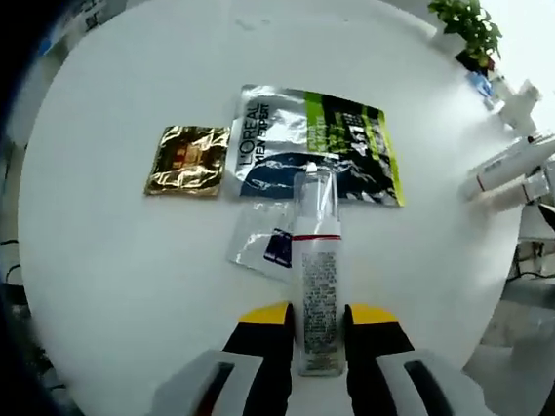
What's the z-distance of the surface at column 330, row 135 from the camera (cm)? roughly 17 centimeters
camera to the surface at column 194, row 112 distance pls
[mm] roughly 164 millimeters
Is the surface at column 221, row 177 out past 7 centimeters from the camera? yes
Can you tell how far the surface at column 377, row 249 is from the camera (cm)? roughly 15 centimeters
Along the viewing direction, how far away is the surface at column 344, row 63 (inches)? roughly 9 inches
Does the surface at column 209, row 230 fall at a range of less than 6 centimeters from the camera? no
